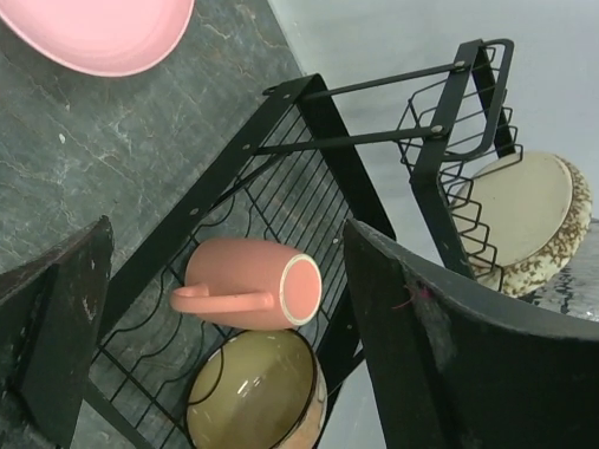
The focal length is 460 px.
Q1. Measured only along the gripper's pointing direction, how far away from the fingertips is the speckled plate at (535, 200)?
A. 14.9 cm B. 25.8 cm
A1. A

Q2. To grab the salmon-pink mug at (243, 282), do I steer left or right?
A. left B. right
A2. B

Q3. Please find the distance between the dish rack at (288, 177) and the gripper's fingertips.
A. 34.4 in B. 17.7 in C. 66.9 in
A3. B

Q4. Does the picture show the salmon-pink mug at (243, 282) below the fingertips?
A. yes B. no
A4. A

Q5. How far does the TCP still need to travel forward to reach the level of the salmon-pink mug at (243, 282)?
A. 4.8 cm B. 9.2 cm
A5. B

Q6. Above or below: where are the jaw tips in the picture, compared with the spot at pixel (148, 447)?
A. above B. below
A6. A

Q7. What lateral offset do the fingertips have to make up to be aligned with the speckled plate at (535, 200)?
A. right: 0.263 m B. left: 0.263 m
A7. A

